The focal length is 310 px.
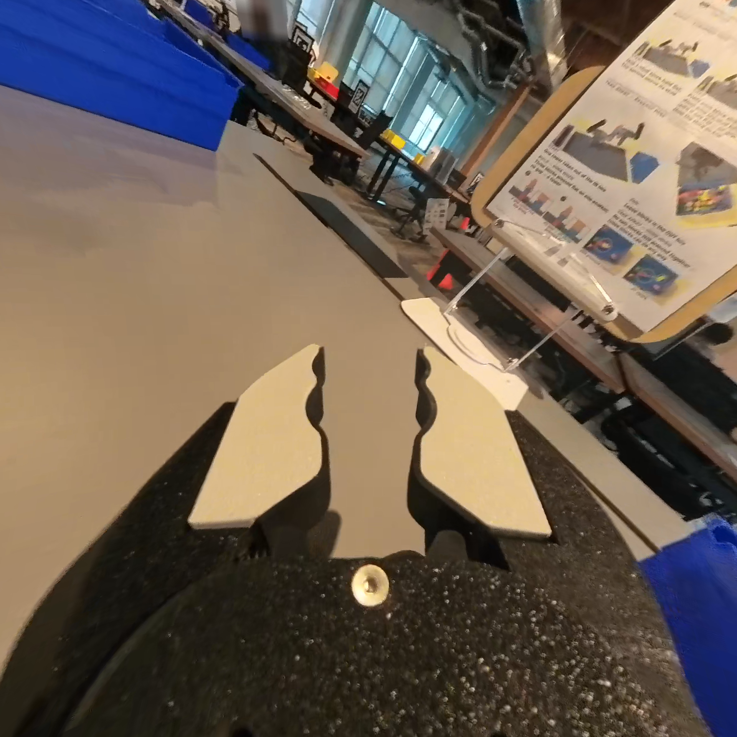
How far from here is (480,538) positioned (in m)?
0.063

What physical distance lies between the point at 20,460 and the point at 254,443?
0.139 metres

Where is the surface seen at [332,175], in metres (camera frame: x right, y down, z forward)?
(-0.332, -1.764, 2.834)

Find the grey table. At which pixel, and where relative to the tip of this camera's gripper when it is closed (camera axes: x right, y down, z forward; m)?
(139, 279), offset (-0.177, -0.059, 0.097)

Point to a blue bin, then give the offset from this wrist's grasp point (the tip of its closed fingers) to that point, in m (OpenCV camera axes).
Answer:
[99, 75], offset (-0.306, -0.323, 0.209)

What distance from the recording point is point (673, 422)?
1.289 metres

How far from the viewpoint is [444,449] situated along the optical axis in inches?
3.02

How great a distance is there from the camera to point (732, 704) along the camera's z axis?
0.537ft

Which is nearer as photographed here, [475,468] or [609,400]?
[475,468]

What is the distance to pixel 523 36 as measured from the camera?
15.707ft

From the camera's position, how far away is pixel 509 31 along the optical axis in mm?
4893

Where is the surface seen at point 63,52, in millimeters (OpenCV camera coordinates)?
(-318, -329, 322)

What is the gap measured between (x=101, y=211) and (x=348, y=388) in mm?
264

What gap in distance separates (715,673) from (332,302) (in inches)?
15.89

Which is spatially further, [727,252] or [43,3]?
[727,252]

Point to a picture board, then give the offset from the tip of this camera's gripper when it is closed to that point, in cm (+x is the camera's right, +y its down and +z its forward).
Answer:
(622, 167), offset (33.0, -25.0, 25.9)

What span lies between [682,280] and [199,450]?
0.546m

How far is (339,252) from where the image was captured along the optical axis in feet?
1.599

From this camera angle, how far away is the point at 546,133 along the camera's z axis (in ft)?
1.435

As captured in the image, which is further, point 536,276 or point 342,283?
point 536,276
